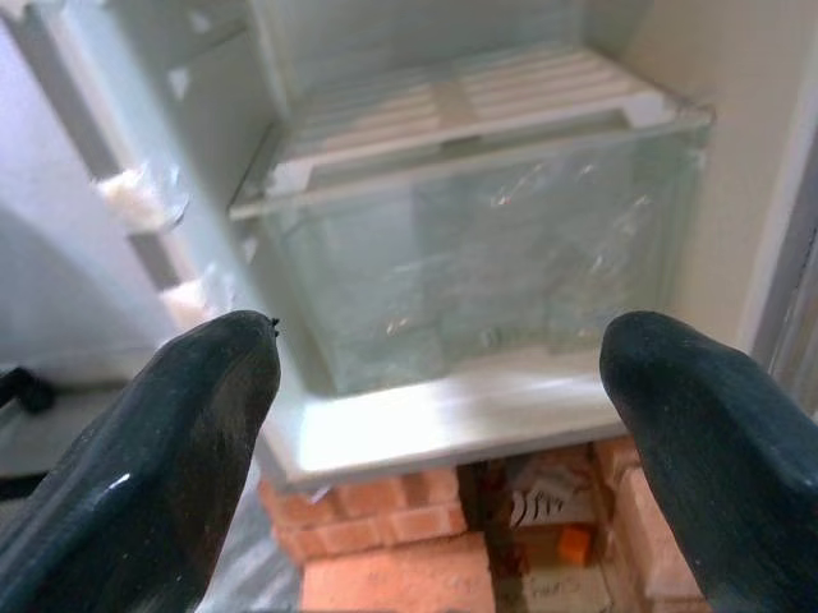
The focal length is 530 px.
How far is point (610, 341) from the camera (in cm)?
9.7
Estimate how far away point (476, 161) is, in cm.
39.8
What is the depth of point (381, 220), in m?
0.425
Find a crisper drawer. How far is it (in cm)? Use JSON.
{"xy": [430, 268], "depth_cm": 45.9}
